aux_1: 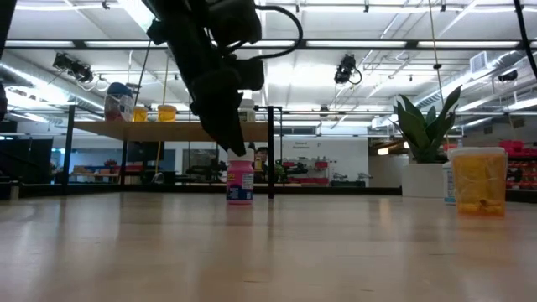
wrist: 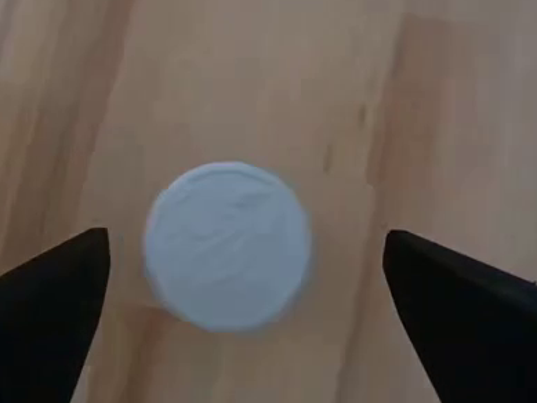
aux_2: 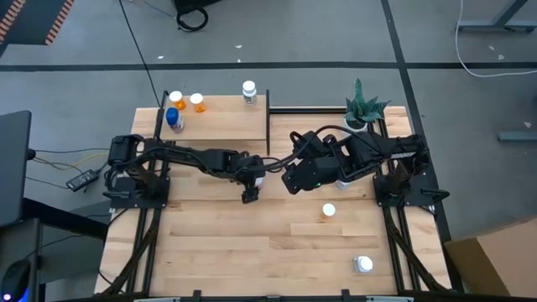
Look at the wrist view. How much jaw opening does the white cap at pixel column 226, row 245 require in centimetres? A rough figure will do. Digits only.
4
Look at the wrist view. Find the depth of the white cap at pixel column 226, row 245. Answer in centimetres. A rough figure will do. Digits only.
10
